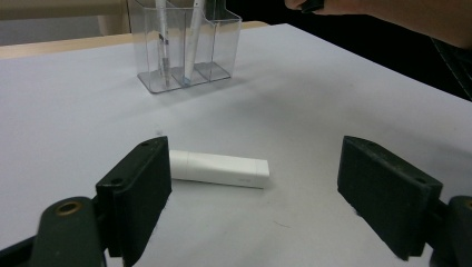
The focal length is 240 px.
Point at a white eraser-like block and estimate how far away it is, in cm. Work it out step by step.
Position in the image: (208, 168)
Opposite edges: (217, 182), (220, 154)
Apparent size = sqrt((220 - 217)^2 + (182 - 154)^2) = 28 px
Physical size: about 2.4 cm
Distance = focal length * physical size / apparent size = 240 * 2.4 / 28 = 20.6 cm
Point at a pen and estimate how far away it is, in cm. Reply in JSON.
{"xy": [195, 18], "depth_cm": 27.1}
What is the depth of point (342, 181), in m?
0.098
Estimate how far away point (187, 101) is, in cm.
30.2
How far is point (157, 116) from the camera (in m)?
0.271
